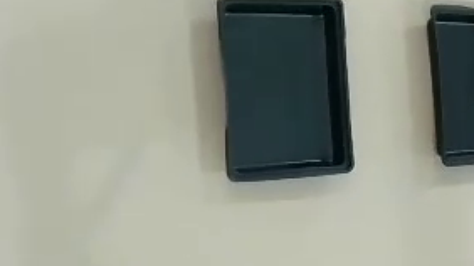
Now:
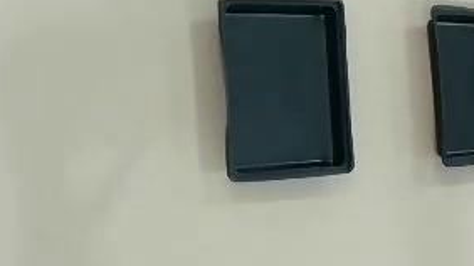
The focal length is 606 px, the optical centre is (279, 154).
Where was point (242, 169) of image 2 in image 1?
[242, 169]
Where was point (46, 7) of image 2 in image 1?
[45, 8]
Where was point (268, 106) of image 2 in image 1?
[267, 107]
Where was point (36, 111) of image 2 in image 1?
[35, 112]
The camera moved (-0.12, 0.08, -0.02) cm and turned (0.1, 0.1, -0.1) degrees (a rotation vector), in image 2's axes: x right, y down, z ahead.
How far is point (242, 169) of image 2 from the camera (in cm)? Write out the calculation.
In image 1: (242, 169)
Lens distortion: small
With the camera's turn undone = (242, 169) rotated by (-0.1, -0.1, 0.1) degrees = (241, 170)
Shift in x = 241 − 242 = -1 px, too small to triangulate
Depth ≈ 62.0 cm
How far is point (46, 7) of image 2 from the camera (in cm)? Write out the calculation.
In image 1: (45, 8)
Lens distortion: too large to triangulate
Depth ≈ 56.2 cm
